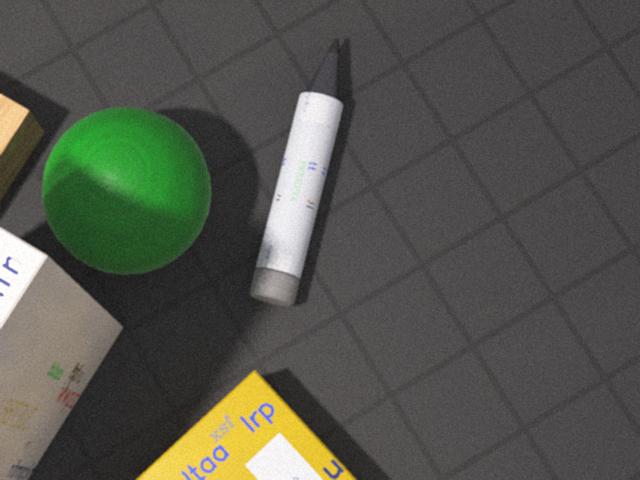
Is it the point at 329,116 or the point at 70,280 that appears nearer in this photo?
the point at 70,280

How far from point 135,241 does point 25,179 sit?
0.086 m

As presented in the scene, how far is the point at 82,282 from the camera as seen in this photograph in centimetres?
57.8

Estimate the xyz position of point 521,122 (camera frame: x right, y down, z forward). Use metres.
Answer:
(0.086, -0.050, 0.592)

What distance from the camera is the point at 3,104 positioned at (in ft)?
1.835

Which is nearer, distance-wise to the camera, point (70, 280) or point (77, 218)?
point (70, 280)

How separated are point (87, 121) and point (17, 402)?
4.66 inches

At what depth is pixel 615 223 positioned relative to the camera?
0.583m

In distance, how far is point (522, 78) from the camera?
1.953 feet

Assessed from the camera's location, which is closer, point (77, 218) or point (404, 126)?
point (77, 218)

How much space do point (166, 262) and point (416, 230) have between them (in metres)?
0.108

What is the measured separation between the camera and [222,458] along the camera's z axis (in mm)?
537

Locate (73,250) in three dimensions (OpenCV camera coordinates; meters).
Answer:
(-0.096, 0.004, 0.538)

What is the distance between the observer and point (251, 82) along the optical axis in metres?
0.595

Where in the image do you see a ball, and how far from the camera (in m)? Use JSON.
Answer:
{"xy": [126, 190], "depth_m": 0.518}

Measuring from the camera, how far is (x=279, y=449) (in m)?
0.537

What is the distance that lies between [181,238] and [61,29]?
4.92 inches

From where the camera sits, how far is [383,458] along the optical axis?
56.4 cm
